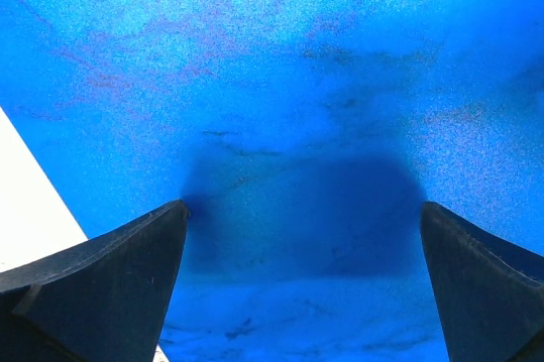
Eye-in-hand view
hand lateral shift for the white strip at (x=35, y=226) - left: 104 millimeters
